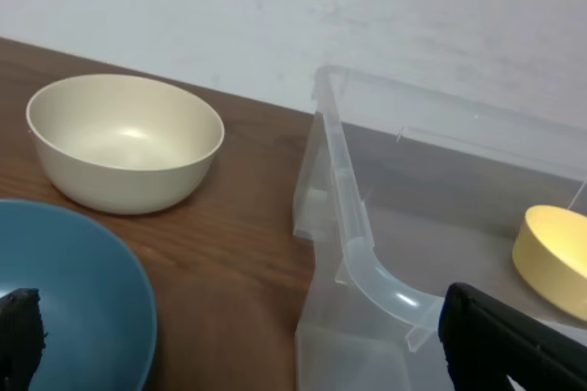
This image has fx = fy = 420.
To back away from the cream bowl at pixel 129,134, should the gripper move toward the right or left side of the image?
Options: left | right
Answer: right
If a marble started at the cream bowl at pixel 129,134 and rolled straight toward the left edge of the photo, would it cross the photo's centre line?
Options: no | yes
Answer: no
